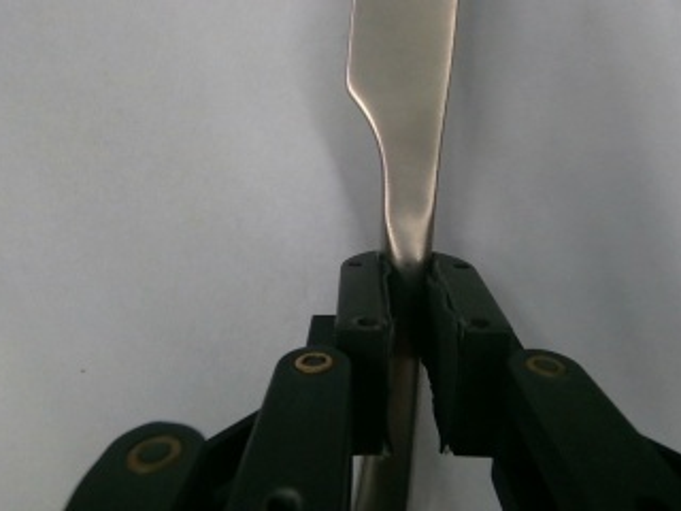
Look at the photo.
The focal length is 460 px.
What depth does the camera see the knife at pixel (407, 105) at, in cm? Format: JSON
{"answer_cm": 7.9}
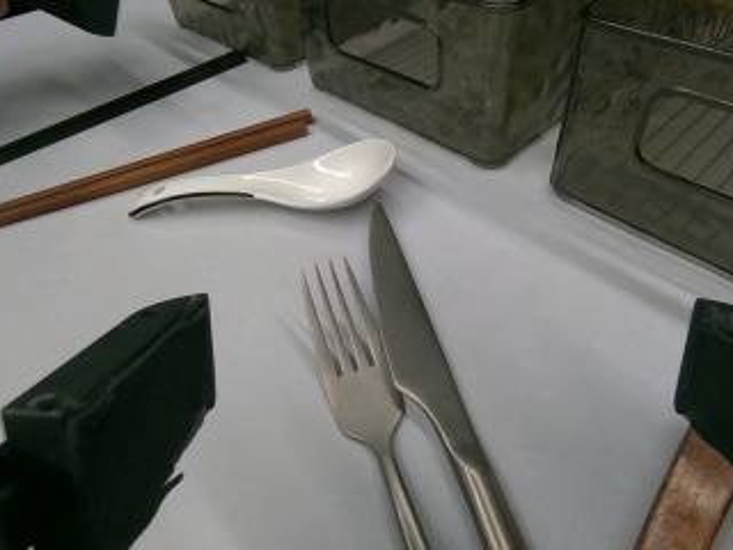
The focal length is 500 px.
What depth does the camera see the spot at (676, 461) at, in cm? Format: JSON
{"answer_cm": 13.1}
